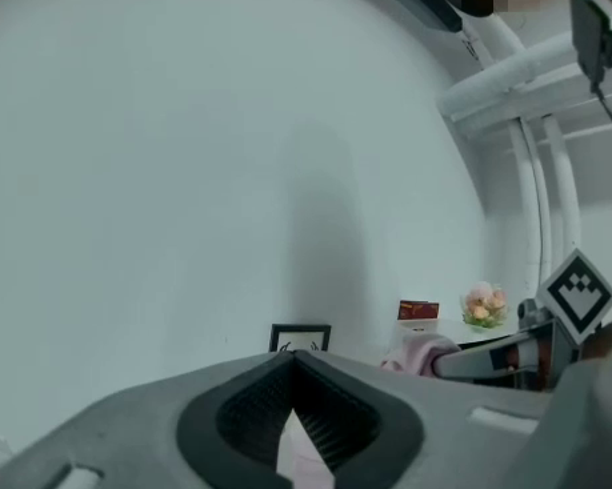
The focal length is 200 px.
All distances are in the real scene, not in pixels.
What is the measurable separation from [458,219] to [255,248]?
38.30 inches

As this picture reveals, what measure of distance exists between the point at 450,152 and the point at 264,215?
3.459ft

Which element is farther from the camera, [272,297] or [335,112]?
[335,112]

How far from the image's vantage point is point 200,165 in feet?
1.272

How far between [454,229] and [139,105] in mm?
1211

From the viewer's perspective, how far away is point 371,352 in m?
0.560

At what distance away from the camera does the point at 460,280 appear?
0.854 m

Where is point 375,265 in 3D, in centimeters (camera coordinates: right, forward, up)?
(20.7, 58.4, -6.2)

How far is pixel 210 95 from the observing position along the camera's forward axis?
0.400 m

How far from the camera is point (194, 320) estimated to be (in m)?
0.361

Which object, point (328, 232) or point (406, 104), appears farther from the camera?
point (406, 104)

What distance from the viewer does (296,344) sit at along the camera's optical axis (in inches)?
17.48

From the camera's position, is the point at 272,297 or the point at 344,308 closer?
the point at 272,297

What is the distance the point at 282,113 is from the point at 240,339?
0.563m

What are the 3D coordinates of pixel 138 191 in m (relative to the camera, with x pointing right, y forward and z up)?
(-0.335, 0.328, 0.112)

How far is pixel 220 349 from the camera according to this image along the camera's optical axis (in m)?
0.379

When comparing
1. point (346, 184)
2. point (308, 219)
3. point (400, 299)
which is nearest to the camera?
point (308, 219)

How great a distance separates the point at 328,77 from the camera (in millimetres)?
565

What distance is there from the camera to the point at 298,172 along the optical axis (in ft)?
1.605

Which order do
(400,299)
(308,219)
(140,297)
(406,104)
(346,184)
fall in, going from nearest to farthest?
(140,297), (308,219), (346,184), (400,299), (406,104)

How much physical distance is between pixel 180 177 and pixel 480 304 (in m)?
0.822

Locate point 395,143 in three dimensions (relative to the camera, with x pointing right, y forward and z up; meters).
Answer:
(0.330, 0.678, 0.377)

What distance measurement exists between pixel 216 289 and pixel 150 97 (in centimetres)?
47.3
